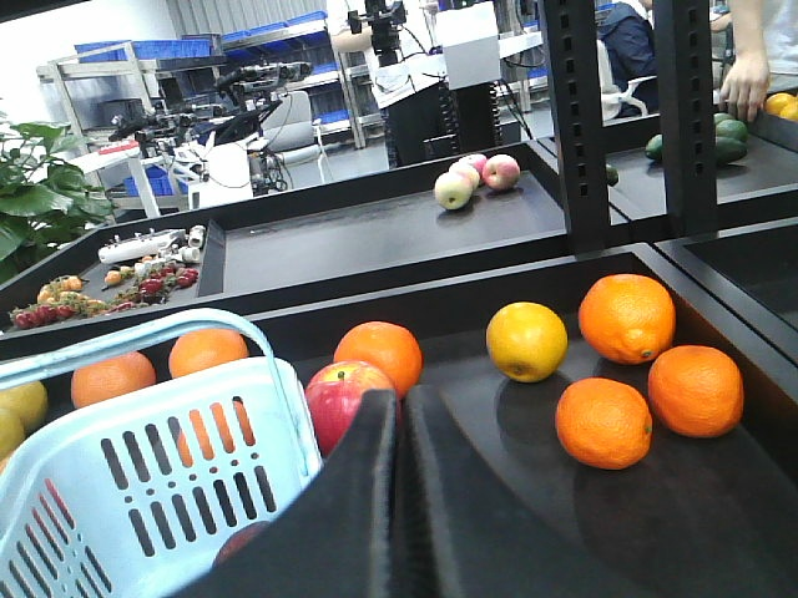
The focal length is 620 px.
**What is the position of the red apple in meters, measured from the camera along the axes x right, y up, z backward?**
(0.119, 0.188, -1.308)

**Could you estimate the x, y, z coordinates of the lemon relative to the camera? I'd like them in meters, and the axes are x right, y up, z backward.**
(0.129, -0.055, -0.620)

